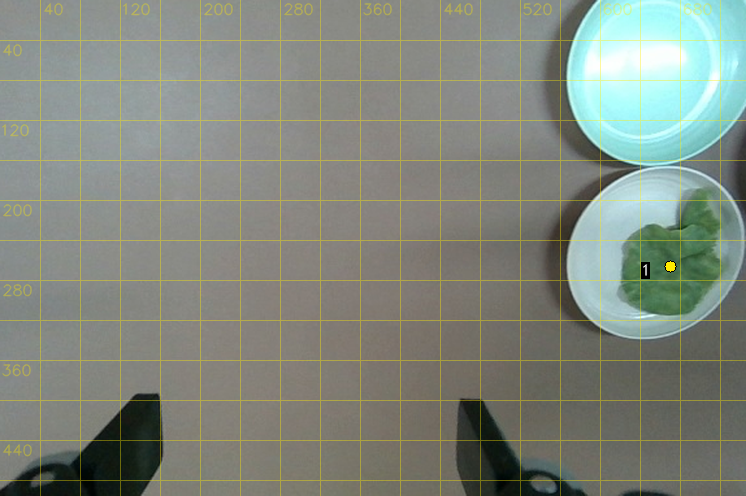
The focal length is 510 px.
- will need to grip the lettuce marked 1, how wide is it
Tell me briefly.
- Best guess: 4.7 inches.
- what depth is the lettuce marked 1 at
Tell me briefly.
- About 22.3 inches from the camera.
